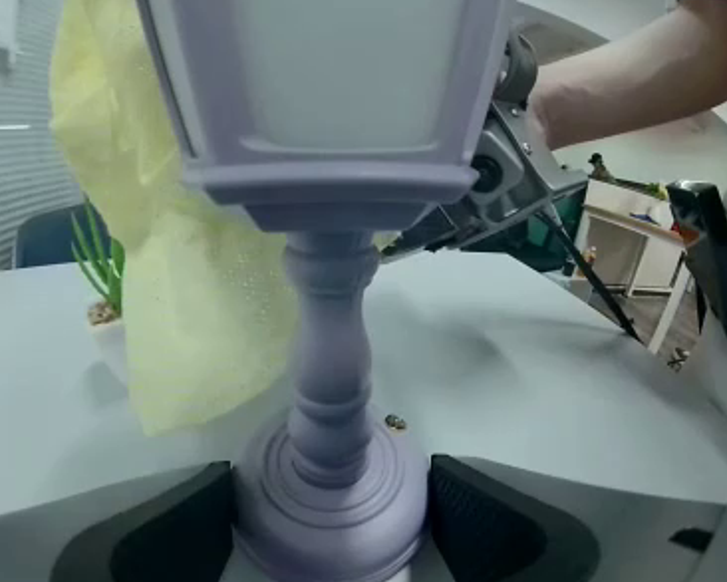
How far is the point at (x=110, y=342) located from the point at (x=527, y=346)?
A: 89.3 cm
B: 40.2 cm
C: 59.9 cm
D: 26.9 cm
D

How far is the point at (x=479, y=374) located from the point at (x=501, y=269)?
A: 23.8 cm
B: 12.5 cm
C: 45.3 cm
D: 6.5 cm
A

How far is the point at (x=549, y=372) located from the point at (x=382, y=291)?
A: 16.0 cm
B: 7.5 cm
A

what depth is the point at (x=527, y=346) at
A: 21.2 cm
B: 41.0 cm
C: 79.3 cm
A

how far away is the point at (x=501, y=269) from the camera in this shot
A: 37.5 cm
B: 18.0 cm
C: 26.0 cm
A

